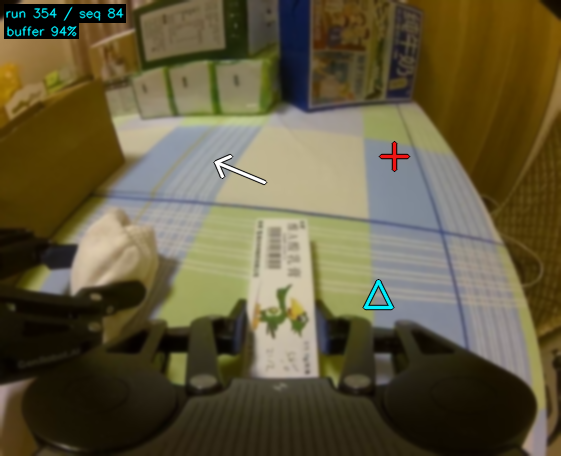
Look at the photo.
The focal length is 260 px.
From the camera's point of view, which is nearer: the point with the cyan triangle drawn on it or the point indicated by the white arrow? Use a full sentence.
Of the point with the cyan triangle drawn on it and the point indicated by the white arrow, nearest the camera position is the point with the cyan triangle drawn on it.
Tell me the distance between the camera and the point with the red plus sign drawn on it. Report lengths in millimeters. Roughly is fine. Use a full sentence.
The camera is separated from the point with the red plus sign drawn on it by 307 mm.
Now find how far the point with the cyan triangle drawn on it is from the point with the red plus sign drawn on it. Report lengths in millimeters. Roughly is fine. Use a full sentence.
distance from the point with the red plus sign drawn on it to the point with the cyan triangle drawn on it is roughly 212 mm
